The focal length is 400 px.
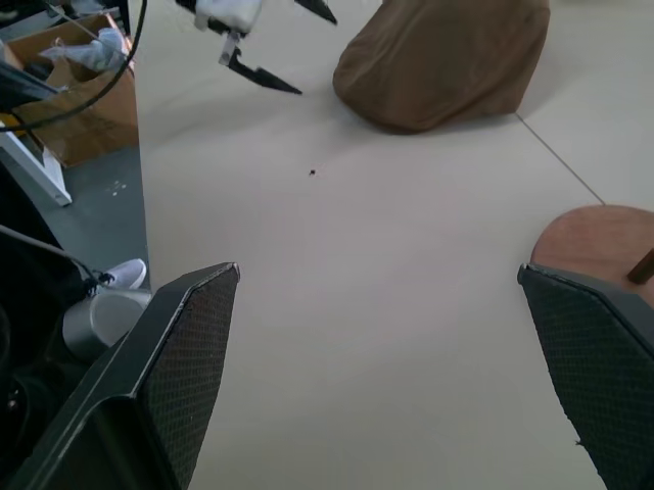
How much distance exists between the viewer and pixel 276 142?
41.7 centimetres

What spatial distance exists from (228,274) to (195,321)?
0.02 metres

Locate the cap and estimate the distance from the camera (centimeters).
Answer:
[444,57], 39.0 centimeters

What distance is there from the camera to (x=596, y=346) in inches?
2.88

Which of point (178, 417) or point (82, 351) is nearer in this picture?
point (178, 417)

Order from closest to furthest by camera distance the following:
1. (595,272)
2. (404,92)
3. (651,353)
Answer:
1. (651,353)
2. (595,272)
3. (404,92)

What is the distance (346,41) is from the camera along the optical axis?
0.51 metres

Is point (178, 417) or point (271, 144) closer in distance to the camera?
point (178, 417)

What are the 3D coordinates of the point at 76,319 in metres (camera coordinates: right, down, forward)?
(-0.280, 0.085, 0.454)

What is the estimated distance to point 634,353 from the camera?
0.06m

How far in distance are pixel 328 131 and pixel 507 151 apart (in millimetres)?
176

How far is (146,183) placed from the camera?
1.331 feet

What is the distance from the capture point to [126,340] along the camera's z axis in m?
0.07

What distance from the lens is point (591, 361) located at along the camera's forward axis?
0.07 m

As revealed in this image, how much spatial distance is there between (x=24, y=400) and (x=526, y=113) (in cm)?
54.8

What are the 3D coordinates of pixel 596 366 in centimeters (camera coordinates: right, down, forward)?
(5.0, 2.3, 7.3)

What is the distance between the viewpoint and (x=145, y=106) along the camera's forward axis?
48.1cm

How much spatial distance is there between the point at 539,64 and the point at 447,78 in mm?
133
